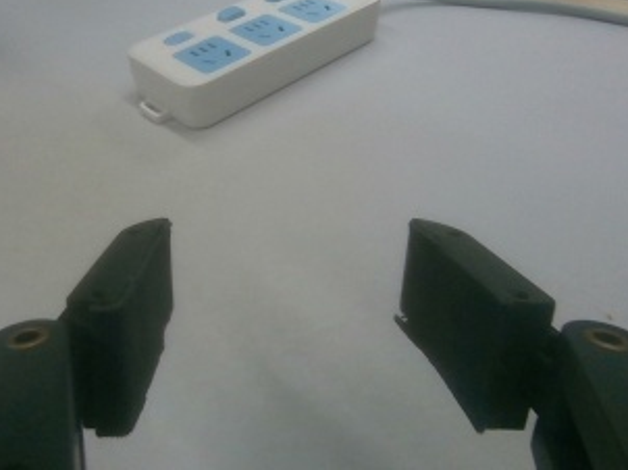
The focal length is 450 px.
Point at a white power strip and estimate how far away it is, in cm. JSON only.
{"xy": [208, 67], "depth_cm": 24.9}
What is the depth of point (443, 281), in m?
0.084
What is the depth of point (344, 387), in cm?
15.4
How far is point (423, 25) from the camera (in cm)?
33.7
